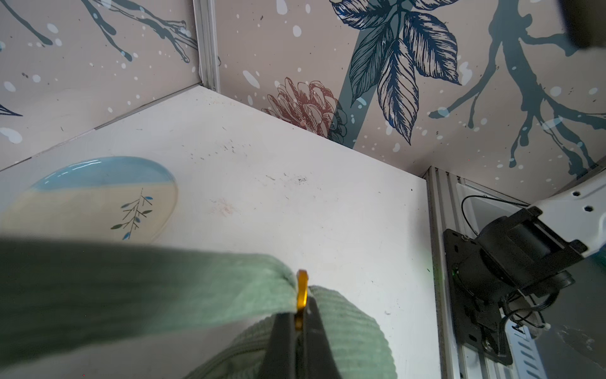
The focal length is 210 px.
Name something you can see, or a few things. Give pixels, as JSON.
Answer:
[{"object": "matching green fabric strap", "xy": [131, 289]}, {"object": "small gold metal ring", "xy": [301, 289]}]

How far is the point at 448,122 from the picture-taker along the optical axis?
0.525 m

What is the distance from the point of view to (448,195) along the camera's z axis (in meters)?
0.523

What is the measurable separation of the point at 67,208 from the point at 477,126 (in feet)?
2.643

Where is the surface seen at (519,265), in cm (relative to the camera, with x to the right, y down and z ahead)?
(27.1, 9.3, 26.1)

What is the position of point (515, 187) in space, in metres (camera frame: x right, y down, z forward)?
(0.560, 0.006, 0.550)

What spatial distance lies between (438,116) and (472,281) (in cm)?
36.5

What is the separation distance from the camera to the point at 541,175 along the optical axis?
512mm

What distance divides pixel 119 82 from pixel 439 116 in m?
0.779

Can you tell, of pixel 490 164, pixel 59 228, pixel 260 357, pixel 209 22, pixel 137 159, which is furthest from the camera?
pixel 209 22

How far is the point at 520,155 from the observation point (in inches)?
19.91

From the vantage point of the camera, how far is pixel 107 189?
34.3cm

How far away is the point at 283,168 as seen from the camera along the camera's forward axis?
0.473 meters

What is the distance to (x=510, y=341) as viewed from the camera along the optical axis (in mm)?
306

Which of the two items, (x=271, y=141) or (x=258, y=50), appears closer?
(x=271, y=141)

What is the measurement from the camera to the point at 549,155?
1.588 ft

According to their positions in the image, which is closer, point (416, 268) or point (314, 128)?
point (416, 268)

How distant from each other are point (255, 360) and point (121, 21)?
0.677 meters
